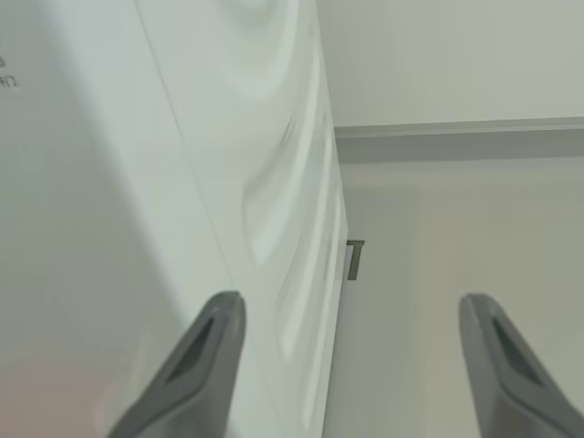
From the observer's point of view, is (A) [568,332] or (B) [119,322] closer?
(B) [119,322]

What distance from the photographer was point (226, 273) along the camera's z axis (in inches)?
11.89

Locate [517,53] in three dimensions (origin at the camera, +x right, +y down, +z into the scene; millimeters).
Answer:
(313, -232, 789)

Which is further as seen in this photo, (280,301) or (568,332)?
(568,332)

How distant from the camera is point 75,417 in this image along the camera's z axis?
313mm

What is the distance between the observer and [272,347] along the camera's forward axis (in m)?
0.382

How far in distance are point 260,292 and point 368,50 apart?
1.841 feet

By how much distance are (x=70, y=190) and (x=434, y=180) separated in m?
0.768

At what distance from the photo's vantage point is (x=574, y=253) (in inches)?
28.13

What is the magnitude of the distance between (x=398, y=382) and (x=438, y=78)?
1.512 feet

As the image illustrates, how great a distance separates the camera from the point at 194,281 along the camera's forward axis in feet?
0.853

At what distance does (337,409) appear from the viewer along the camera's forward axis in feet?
1.883

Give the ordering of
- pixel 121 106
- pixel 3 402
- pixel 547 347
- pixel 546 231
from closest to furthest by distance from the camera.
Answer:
pixel 121 106 → pixel 3 402 → pixel 547 347 → pixel 546 231

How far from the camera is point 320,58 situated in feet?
2.156

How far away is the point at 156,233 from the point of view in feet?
0.752

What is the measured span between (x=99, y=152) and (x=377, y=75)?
0.690 meters

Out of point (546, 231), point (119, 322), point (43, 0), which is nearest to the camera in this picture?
point (43, 0)

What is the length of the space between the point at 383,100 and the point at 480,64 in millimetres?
146

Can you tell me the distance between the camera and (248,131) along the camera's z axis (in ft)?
1.184

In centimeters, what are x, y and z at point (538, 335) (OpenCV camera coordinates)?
(28.6, 13.4, 61.4)

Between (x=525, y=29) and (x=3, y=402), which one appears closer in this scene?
(x=3, y=402)

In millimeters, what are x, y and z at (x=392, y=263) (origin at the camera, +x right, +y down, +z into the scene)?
(137, 60, 757)
